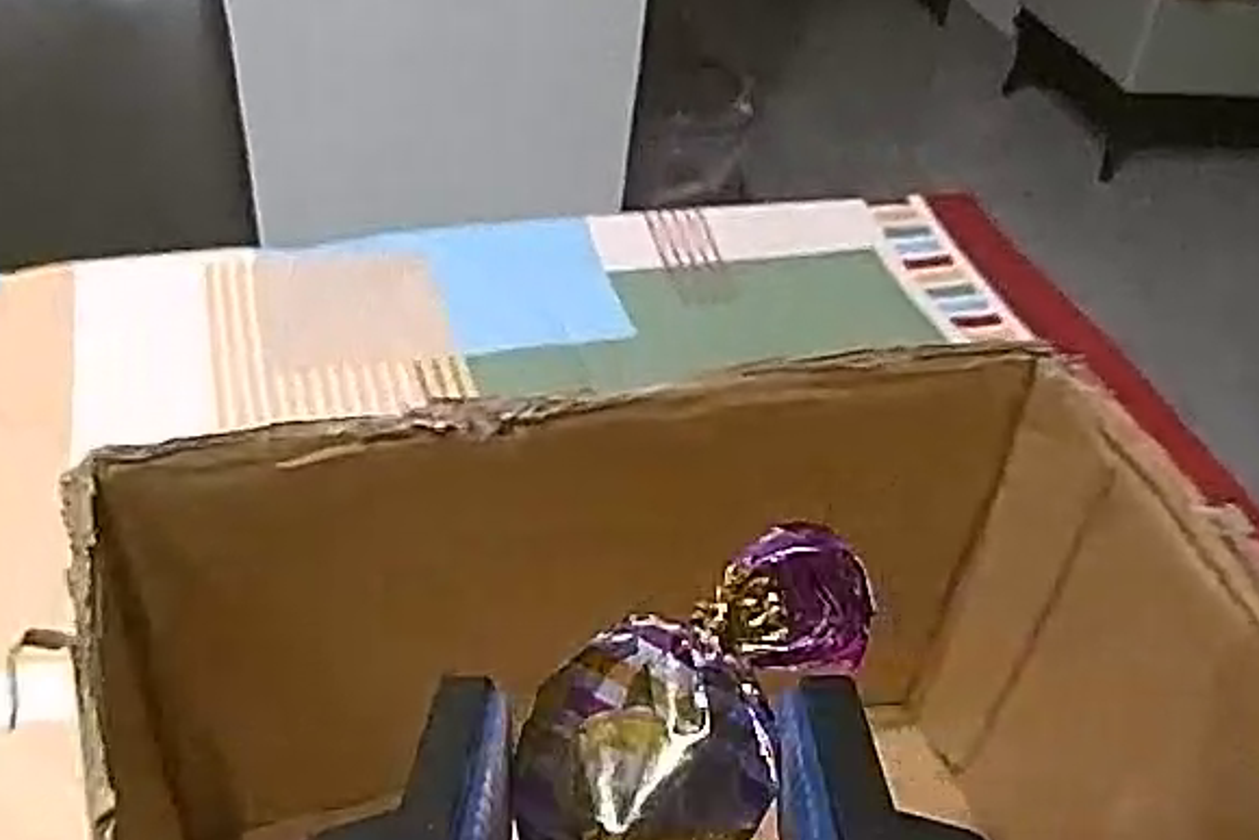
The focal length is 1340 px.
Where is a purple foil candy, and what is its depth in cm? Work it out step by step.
Position in the image: (795, 602)
Edges: (722, 580), (874, 618)
Span in pixels = √((874 - 722)² + (618 - 580)²) = 157 px
Real span ≈ 1.8 cm
Distance from the camera = focal length × real span / span in pixels = 1340 × 1.8 / 157 = 15.4 cm
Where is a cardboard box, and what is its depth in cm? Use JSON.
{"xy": [1073, 680], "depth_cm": 32.5}
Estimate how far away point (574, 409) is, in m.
0.283
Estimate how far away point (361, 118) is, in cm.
140.5
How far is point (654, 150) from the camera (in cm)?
173.6
